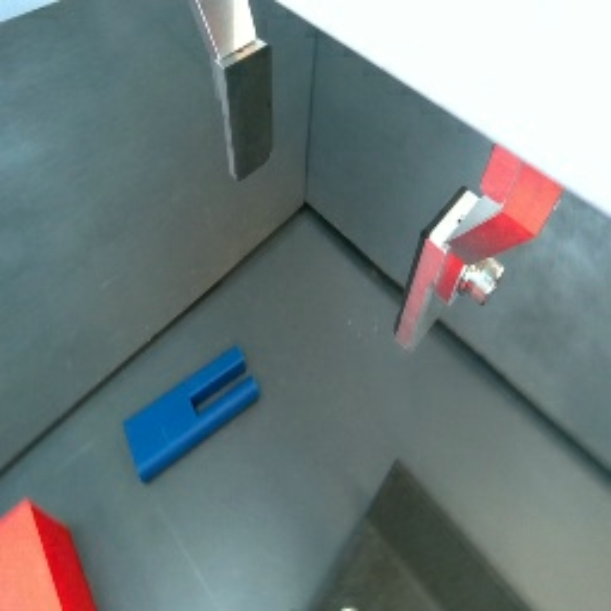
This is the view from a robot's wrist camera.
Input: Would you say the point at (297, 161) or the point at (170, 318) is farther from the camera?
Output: The point at (297, 161).
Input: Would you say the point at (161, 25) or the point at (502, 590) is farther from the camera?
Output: The point at (161, 25).
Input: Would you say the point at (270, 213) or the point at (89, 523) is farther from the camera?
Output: The point at (270, 213).
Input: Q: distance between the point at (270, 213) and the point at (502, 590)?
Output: 30.1 centimetres.
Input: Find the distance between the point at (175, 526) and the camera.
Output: 26.6 centimetres.
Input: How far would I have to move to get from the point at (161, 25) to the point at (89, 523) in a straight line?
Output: 31.1 centimetres.
